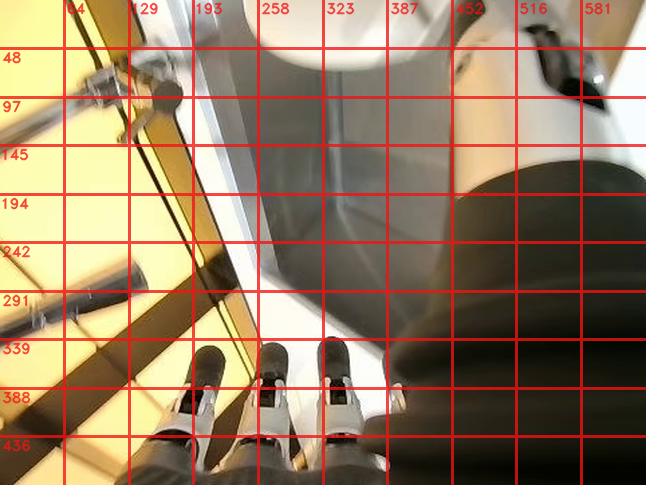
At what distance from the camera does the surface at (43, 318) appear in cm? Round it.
~29 cm
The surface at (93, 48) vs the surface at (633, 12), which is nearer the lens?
the surface at (633, 12)
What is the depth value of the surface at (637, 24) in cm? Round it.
~20 cm
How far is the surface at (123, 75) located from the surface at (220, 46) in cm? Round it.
~11 cm
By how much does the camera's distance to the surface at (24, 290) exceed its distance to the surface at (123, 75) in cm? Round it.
~11 cm
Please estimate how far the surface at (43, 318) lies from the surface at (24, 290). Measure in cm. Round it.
~31 cm
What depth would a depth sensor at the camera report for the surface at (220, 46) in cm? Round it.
~46 cm
